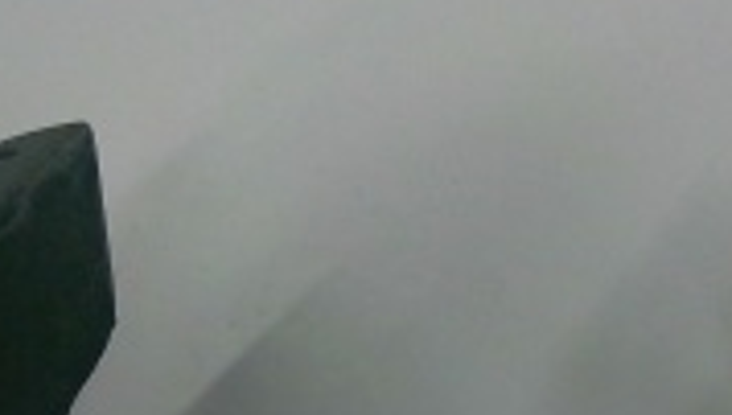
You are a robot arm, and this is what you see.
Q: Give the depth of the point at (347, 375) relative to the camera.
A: Roughly 11.3 centimetres.
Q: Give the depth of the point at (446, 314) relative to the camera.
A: Roughly 11.7 centimetres.
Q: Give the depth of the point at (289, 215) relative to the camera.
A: Roughly 12.6 centimetres.
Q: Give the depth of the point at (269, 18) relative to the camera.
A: Roughly 14.5 centimetres.
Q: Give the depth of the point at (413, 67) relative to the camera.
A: Roughly 13.8 centimetres.
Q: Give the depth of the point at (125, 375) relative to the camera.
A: Roughly 11.5 centimetres.
